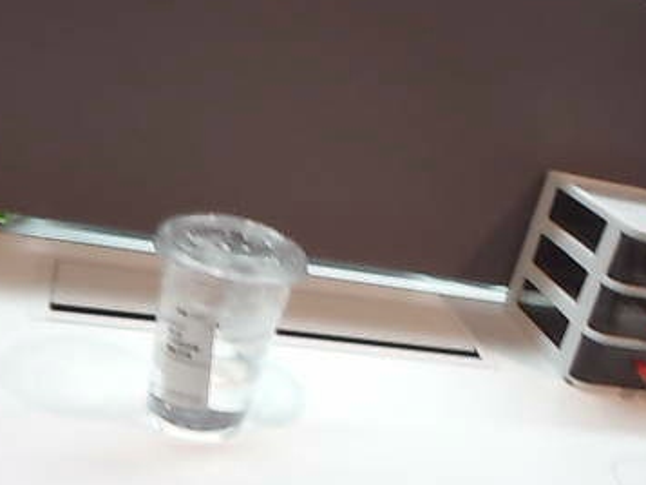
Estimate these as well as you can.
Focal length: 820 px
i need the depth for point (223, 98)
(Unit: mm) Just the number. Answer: 722
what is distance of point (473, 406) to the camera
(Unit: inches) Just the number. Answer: 25.7
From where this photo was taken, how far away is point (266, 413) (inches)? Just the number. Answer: 22.5
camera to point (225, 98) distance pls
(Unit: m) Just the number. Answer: 0.722
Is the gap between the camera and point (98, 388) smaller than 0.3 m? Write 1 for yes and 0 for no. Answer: 0
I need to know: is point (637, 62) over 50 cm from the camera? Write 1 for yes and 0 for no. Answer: 1
